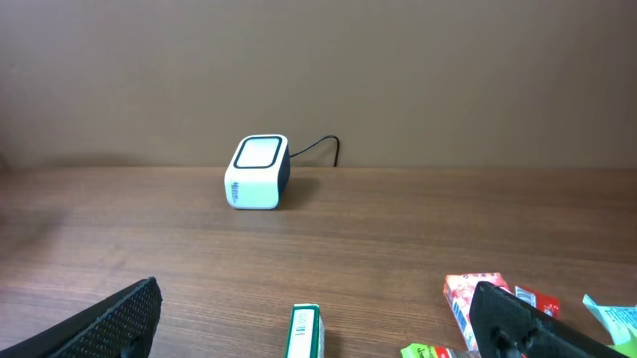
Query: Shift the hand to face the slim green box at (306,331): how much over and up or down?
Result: 8 mm left, 154 mm down.
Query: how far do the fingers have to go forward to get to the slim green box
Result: 117 mm.
